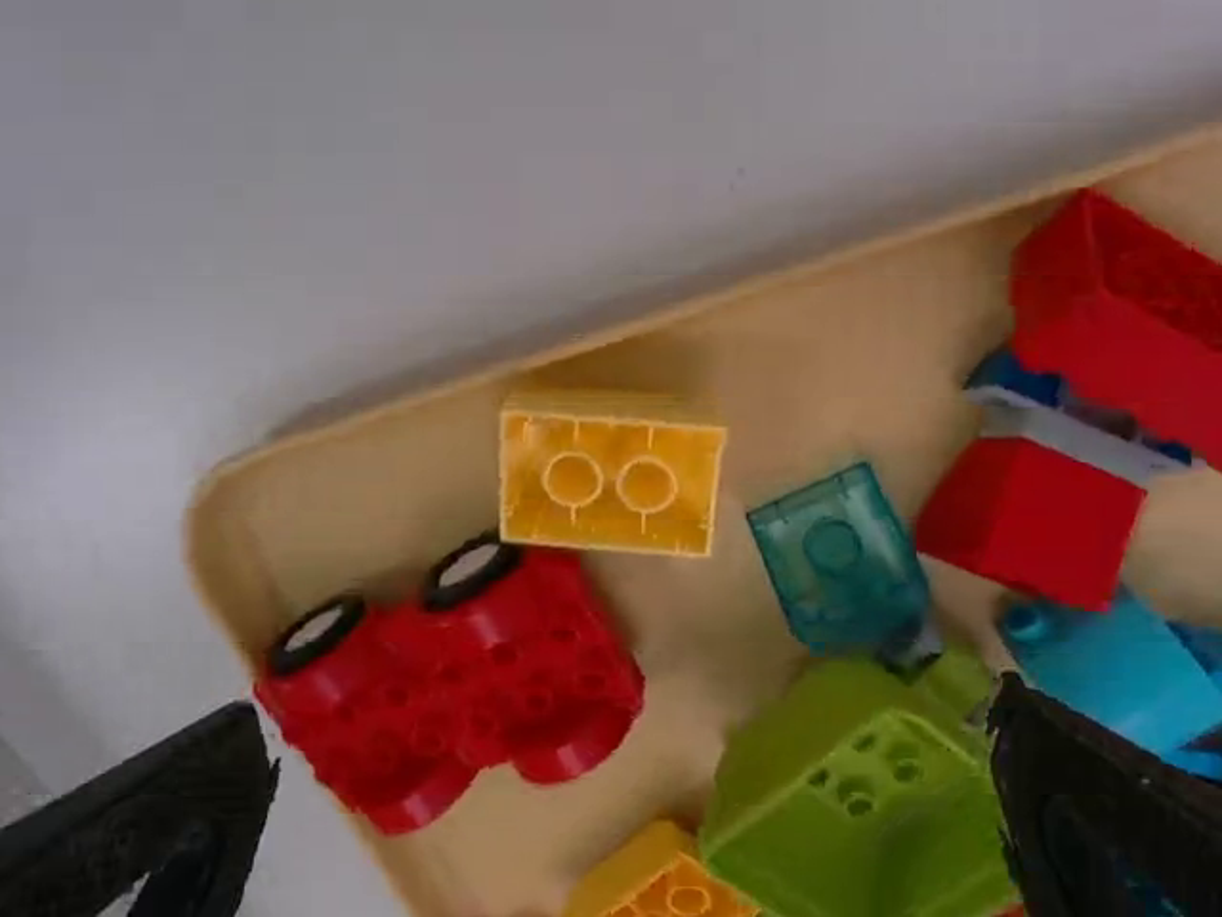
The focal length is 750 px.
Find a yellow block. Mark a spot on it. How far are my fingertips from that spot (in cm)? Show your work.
Where the fingertips would meet: at (631, 736), depth ~ 9.5 cm
Yellow block: at (611, 474), depth ~ 16.5 cm
Ahead = object depth - fingertip depth = 16.5 - 9.5 = 7.0 cm
Right of the fingertips ~ -0.4 cm
Down from the fingertips ~ -3.3 cm
Total distance = sqrt(ahead**2 + right**2 + down**2) = sqrt(7.0**2 + (-0.4)**2 + (-3.3)**2) = 7.7 cm
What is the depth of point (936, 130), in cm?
15.6
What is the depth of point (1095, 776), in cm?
7.5
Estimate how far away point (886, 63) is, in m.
0.153
